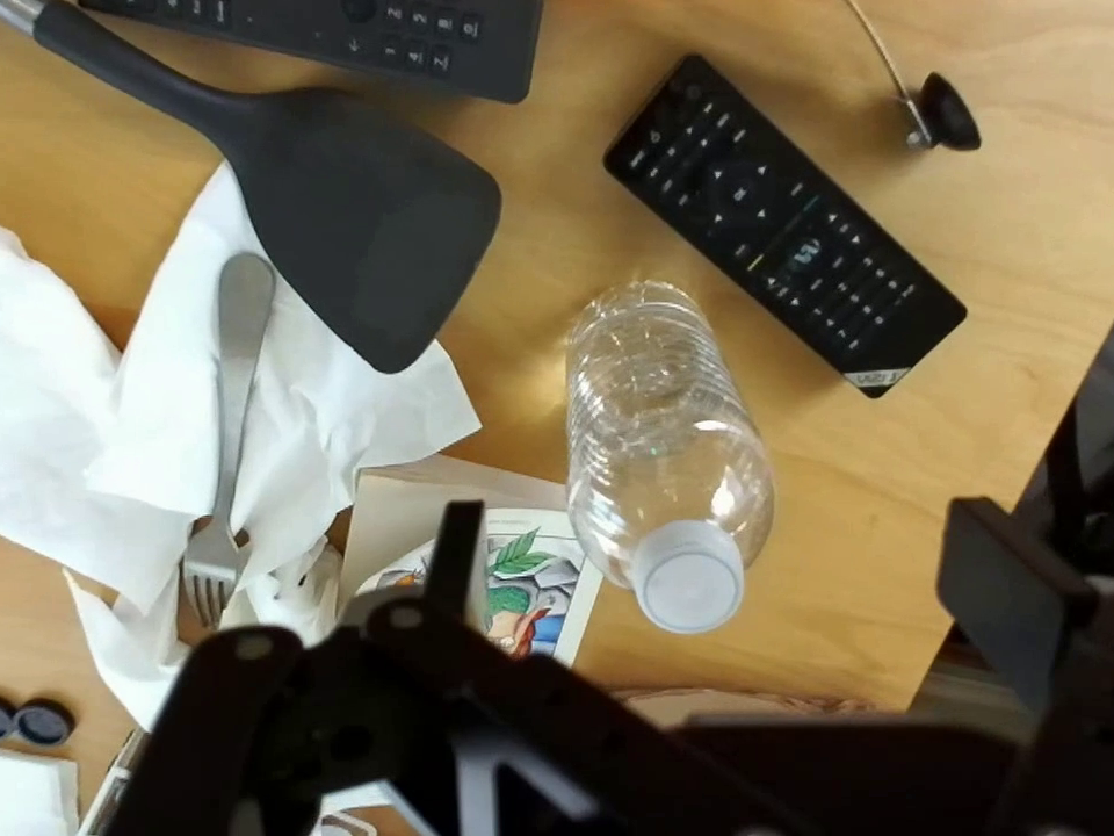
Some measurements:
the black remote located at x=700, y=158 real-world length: 15.8 centimetres.
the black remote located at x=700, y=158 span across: 5.3 centimetres.
